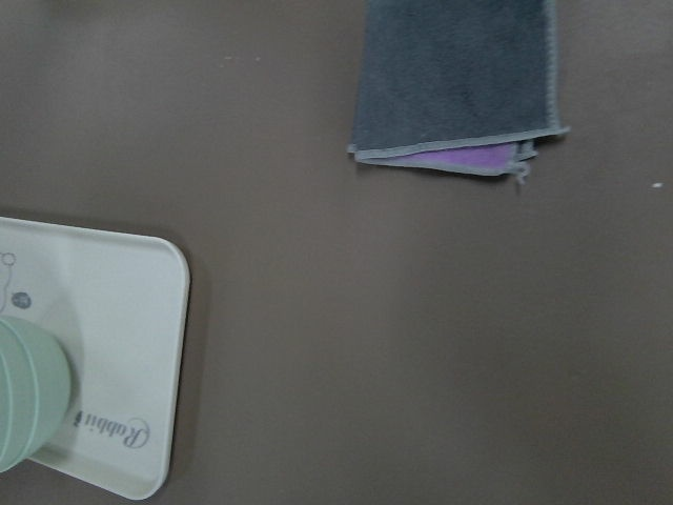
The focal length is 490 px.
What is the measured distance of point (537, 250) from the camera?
0.300 metres

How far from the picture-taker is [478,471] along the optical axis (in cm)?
30.8

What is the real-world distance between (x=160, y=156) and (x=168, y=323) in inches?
5.38

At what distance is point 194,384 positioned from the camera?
1.257 ft

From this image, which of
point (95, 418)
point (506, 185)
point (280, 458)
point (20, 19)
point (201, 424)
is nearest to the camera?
point (506, 185)

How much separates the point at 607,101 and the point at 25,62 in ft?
1.614

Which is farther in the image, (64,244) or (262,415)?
(64,244)

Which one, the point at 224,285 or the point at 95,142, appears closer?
the point at 224,285

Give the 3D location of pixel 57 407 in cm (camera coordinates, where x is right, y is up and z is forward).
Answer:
(-22.3, -12.5, 38.6)

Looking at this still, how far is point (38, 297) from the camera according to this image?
0.440 meters

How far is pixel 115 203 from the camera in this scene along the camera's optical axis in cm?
41.4

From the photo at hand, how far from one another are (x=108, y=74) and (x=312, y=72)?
19.4 cm

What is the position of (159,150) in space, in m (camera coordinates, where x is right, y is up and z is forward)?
(-0.147, 0.082, 0.400)

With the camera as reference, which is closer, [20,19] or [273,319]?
[273,319]

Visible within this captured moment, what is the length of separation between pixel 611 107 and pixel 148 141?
34.0 centimetres

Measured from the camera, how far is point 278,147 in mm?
361

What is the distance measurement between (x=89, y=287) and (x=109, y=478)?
0.522 feet

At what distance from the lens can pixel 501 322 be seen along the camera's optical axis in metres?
0.306

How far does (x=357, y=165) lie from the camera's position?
0.340 m

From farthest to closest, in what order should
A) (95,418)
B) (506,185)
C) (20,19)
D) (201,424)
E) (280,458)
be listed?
(20,19) → (95,418) → (201,424) → (280,458) → (506,185)

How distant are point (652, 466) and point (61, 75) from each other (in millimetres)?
540

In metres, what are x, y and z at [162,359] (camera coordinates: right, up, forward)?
(-0.141, -0.087, 0.391)

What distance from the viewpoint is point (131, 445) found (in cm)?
40.0
